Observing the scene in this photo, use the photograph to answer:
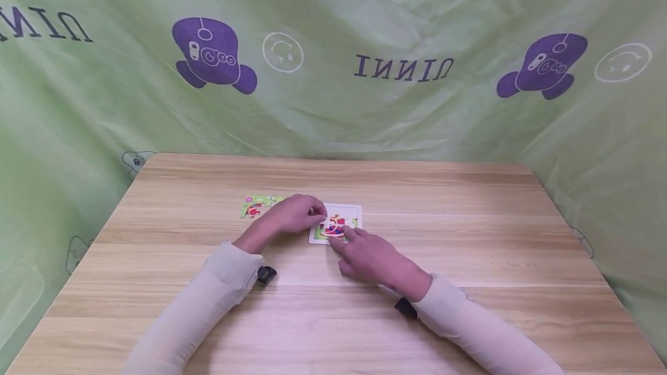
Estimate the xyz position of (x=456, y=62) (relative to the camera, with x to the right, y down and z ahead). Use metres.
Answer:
(0.226, -0.253, 0.462)

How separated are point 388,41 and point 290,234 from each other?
43.6cm

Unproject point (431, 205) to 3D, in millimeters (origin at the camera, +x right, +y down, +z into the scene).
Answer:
(232, 46, 597)

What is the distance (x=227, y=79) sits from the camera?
1.531ft

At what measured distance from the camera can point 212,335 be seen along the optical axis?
1.344ft

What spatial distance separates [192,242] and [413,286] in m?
0.424

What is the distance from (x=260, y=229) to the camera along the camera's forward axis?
41.5 cm

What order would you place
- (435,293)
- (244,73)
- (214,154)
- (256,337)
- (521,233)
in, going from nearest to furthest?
(435,293)
(256,337)
(244,73)
(521,233)
(214,154)

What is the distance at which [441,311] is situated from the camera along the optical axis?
358mm

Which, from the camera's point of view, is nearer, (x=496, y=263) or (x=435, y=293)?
(x=435, y=293)

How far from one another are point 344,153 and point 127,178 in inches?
22.02

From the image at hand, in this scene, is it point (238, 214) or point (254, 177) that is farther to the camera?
point (254, 177)

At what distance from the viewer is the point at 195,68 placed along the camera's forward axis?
44.8 cm

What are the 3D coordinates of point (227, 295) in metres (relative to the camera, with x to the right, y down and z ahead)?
(-0.154, 0.173, 0.368)

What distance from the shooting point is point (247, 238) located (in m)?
0.407

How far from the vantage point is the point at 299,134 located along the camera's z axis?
0.589m

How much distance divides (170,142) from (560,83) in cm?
88.2

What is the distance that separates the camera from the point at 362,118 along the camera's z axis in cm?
55.1

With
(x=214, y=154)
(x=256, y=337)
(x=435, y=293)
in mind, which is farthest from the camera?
(x=214, y=154)

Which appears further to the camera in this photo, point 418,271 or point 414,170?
point 414,170

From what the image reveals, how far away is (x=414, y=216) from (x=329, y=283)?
0.821 feet

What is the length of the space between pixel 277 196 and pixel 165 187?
265mm

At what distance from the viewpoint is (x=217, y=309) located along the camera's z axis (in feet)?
1.181
